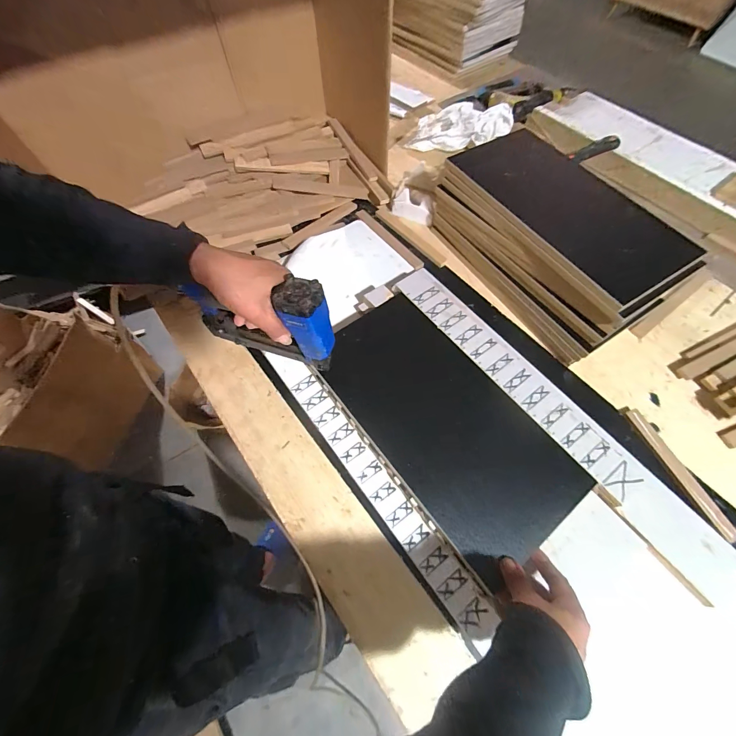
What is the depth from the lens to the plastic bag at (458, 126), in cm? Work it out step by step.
Edges: (403, 145), (512, 110)
Real span across the view ≈ 26.6 cm
Apparent span = √((512 − 403)² + (145 − 110)²) = 114 px
Focal length ≈ 340 px
Depth = focal length × real span ÷ apparent span = 340 × 26.6 ÷ 114 = 79.3 cm
